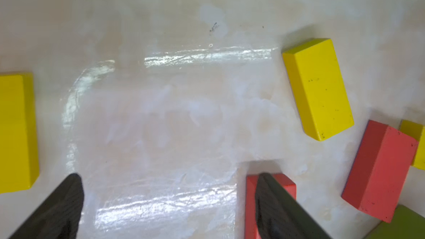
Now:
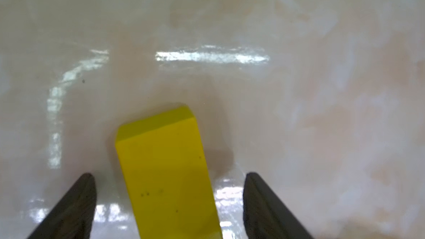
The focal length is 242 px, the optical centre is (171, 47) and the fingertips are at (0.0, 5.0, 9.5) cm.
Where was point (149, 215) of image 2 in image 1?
[312, 92]
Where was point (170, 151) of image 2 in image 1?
[320, 57]
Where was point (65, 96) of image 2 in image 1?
[255, 36]
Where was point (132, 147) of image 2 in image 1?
[303, 55]
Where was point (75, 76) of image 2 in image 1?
[259, 24]
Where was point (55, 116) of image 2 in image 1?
[250, 47]
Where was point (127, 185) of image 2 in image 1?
[299, 77]
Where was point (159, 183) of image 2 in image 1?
[317, 74]
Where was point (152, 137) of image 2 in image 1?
[312, 50]
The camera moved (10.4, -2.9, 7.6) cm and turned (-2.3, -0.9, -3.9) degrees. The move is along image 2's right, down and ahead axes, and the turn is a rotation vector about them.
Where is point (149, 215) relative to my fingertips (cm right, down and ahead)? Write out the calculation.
In image 1: (312, 92)
Lens distortion: small
With the camera's turn undone = (312, 92) rotated by (2.3, 0.9, 3.9) degrees = (313, 92)
Parallax in x = 313 - 149 = 164 px
Pixels from centre = 313 - 171 = 142 px
Depth = (focal length × move right - pixels from centre × move ahead) / parallax = (242 × 10.4 - 142 × 7.6) / 164 = (2516.8 - 1079.2) / 164 = 1437.6 / 164 = 8.8 cm
Right of the camera ≈ -0.8 cm
Down from the camera ≈ 5.7 cm
Offset = (right, down, depth) - fingertips = (-0.8, 5.7, 8.8) - (0.0, 5.0, 9.5) = (-0.8, 0.7, -0.7) cm
Would the fingertips close on that exact spot? yes
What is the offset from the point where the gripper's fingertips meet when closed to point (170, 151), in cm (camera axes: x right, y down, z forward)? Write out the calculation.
In image 1: (320, 57)
Lens distortion: small
With the camera's turn undone = (320, 57) rotated by (2.3, 0.9, 3.9) degrees = (324, 58)
Parallax in x = 324 - 170 = 154 px
Pixels from centre = 324 - 171 = 153 px
Depth = (focal length × move right - pixels from centre × move ahead) / parallax = (242 × 10.4 - 153 × 7.6) / 154 = (2516.8 - 1162.8) / 154 = 1354 / 154 = 8.8 cm
Right of the camera ≈ -0.1 cm
Down from the camera ≈ 3.5 cm
Offset = (right, down, depth) - fingertips = (-0.1, 3.5, 8.8) - (0.0, 5.0, 9.5) = (-0.1, -1.5, -0.7) cm
Would the fingertips close on that exact spot? maybe
